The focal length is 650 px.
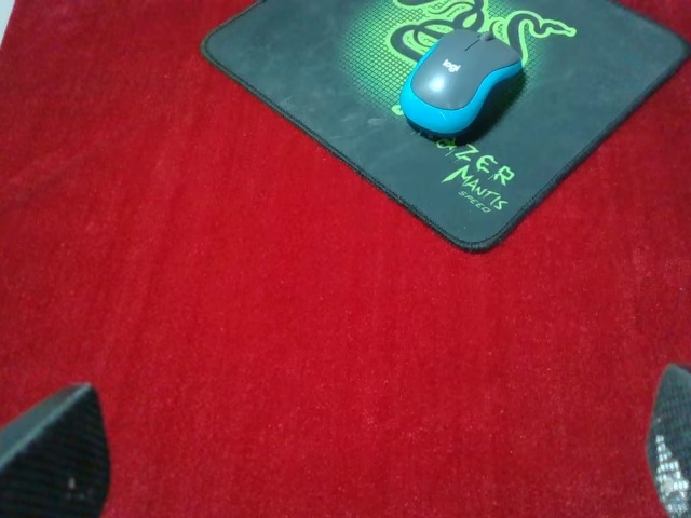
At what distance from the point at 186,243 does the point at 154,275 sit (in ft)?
0.09

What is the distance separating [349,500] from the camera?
329mm

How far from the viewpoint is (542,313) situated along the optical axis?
1.231ft

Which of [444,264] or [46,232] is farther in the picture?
[46,232]

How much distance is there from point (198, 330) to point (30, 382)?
0.10m

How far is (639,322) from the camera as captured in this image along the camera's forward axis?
0.37 metres

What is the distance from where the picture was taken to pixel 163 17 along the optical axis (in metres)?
0.52

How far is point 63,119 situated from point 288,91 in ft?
0.53

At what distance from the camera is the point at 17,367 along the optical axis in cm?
37.4

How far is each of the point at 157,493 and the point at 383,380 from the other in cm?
13.0

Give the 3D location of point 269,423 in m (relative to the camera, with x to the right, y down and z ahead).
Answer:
(-0.040, 0.089, 0.351)

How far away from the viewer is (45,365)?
37.4 centimetres

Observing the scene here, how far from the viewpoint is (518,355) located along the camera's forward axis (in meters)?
0.36

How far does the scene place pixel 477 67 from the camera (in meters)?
0.43

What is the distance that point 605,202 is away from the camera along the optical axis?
413 millimetres

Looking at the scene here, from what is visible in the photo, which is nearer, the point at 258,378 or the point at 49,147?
the point at 258,378

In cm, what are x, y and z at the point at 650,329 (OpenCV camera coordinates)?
(16.9, 4.1, 36.8)

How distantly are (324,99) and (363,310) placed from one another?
166 mm

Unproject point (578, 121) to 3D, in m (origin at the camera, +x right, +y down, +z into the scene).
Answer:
(0.156, -0.090, 0.443)

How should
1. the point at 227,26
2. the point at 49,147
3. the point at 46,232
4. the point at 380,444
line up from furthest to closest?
the point at 227,26
the point at 49,147
the point at 46,232
the point at 380,444

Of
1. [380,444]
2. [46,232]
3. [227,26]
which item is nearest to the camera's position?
[380,444]

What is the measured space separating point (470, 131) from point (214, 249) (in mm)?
187
